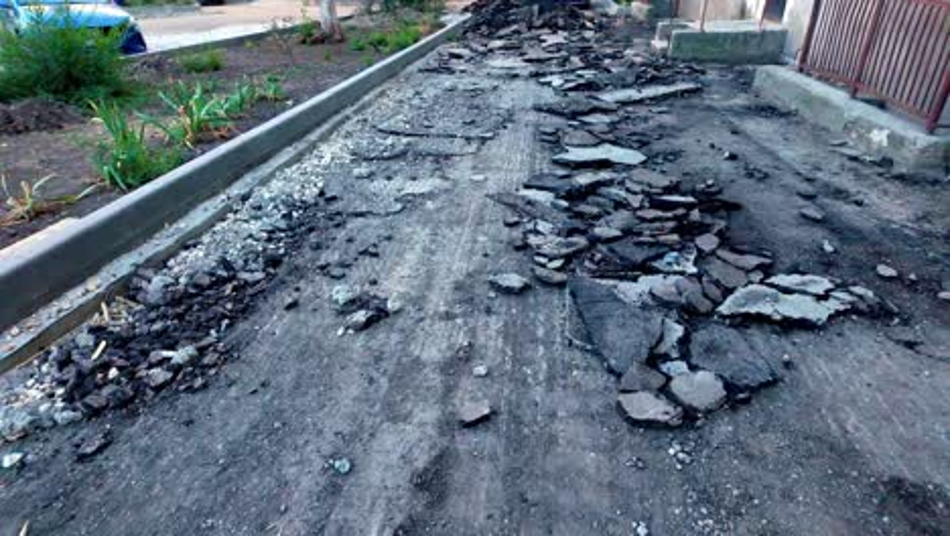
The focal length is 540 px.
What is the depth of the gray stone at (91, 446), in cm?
232.4
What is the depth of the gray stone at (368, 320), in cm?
310.2
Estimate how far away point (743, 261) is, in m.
3.527
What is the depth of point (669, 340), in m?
2.844
